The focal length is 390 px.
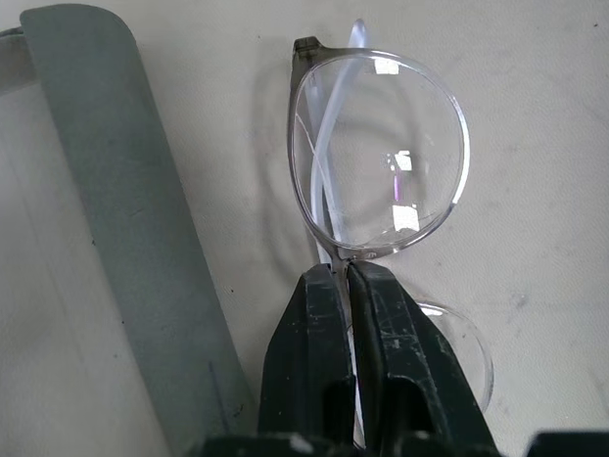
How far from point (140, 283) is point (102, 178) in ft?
0.095

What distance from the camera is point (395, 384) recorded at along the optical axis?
0.062m

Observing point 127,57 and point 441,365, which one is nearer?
point 441,365

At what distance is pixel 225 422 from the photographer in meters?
0.102

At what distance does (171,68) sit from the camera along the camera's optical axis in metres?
0.113

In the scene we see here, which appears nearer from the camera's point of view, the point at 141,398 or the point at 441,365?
the point at 441,365

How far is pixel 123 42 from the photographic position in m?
0.107

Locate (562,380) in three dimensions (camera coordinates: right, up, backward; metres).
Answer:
(0.076, -0.045, -0.113)

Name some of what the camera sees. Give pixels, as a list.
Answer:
- glasses [379, 143]

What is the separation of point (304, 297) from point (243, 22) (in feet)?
0.272

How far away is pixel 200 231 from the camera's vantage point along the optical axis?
4.58 inches

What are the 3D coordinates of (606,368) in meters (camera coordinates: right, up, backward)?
(0.088, -0.041, -0.111)

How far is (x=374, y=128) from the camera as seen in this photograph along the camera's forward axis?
0.369 ft

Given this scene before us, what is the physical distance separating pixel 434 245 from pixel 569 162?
0.143 feet

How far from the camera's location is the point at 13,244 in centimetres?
11.7

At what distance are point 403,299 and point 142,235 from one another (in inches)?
2.66

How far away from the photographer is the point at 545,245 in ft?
0.361
